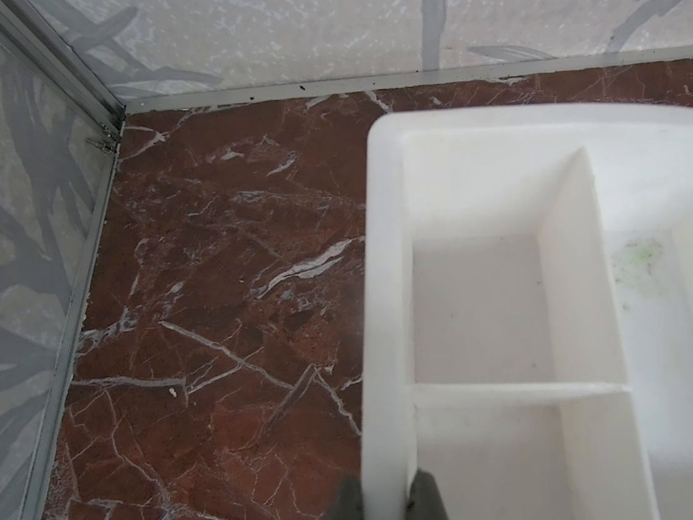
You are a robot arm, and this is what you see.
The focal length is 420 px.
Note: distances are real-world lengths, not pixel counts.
Euclidean distance the spot at pixel 319,432 to the spot at pixel 307,66 = 368 millimeters
the spot at pixel 319,432 camera distance = 347 millimeters
the spot at pixel 36,84 depth (from camera) = 464 millimeters
depth separation the spot at pixel 566,173 to the spot at pixel 326,22 = 296 millimeters
the spot at pixel 344,18 z-depth = 431 millimeters
depth of the spot at pixel 194,246 = 429 millimeters
the spot at pixel 307,66 z-depth = 487 millimeters
point-to-point distance the spot at pixel 326,22–the spot at pixel 194,246 = 253 millimeters
